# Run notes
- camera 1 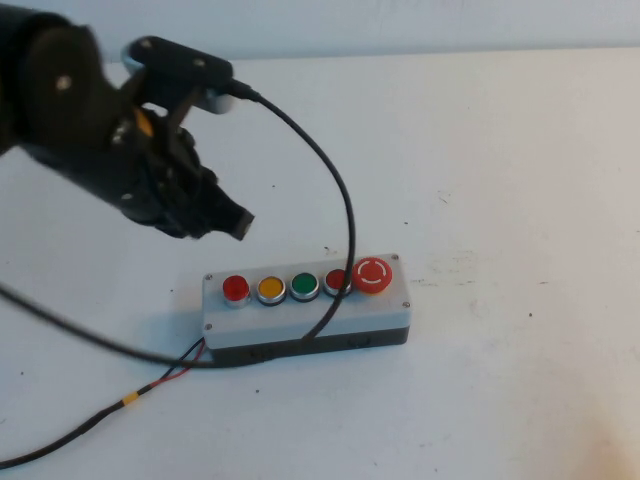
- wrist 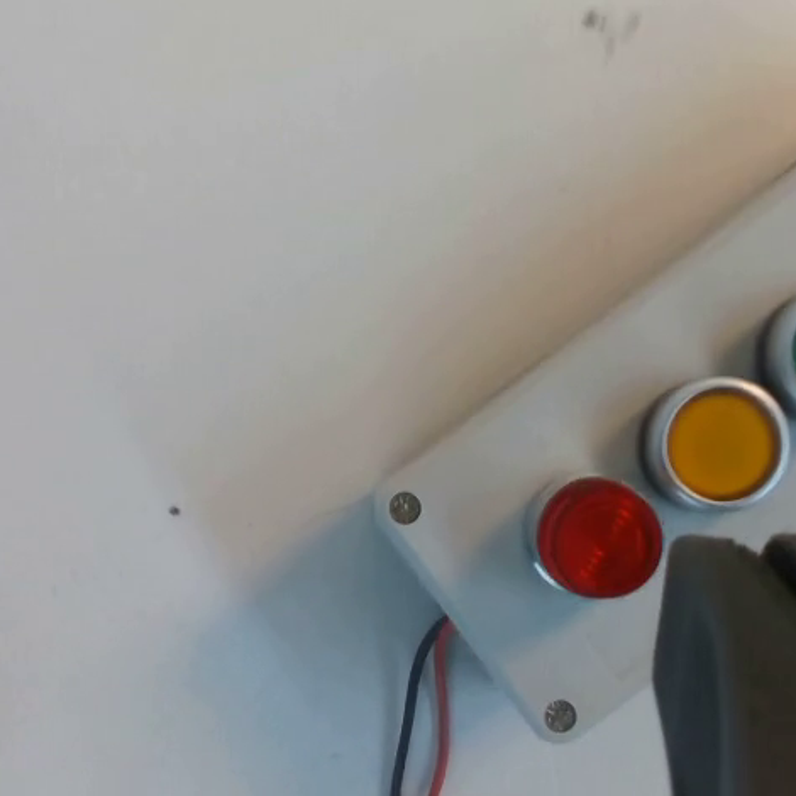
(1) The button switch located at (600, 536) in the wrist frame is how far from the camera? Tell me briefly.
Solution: Depth: 21.7 cm.
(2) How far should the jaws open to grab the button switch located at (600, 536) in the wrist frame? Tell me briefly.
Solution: Maybe 2.9 cm.
